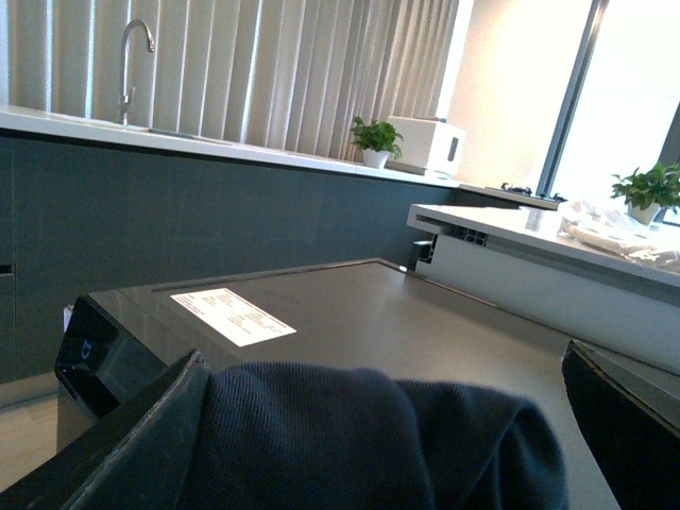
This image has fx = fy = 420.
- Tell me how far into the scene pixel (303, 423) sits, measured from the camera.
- around 10.2 cm
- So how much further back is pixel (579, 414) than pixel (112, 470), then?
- around 2.9 cm
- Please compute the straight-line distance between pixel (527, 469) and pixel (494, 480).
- around 1.4 cm
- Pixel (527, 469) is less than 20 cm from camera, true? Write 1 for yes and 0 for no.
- 1
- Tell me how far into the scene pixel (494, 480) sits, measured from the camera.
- around 11.2 cm
